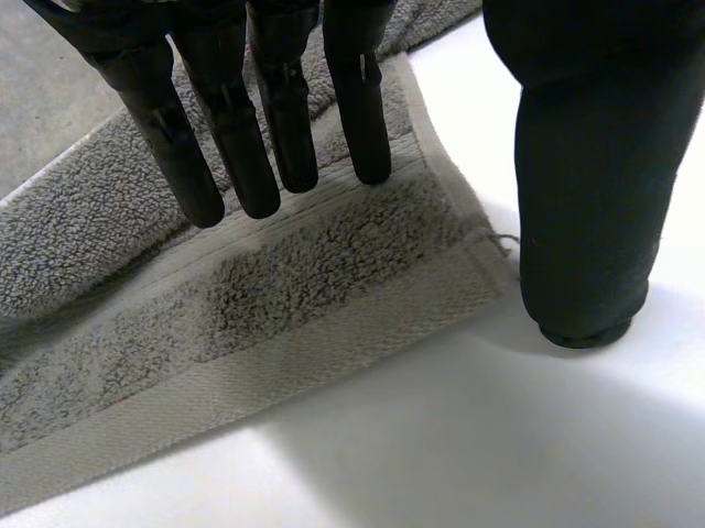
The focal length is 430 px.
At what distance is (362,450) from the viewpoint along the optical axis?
0.877ft

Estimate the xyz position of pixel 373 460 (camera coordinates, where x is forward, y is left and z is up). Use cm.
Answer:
(26.2, -1.2, -11.8)

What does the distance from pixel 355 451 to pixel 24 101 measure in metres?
0.620

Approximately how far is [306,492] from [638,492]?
181 millimetres

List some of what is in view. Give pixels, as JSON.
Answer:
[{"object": "towel", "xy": [277, 320]}]

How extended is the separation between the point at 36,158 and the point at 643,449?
73.0 cm

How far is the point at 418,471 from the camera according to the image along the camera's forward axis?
25.2 centimetres

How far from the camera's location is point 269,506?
0.267m

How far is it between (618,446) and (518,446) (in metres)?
0.051

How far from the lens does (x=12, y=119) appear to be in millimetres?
559

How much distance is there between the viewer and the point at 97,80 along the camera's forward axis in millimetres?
607

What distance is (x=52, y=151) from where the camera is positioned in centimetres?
59.4

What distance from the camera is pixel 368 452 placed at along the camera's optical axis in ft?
0.872

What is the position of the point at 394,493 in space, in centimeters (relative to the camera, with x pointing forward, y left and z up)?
(25.0, -2.4, -13.2)

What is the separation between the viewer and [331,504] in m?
0.257
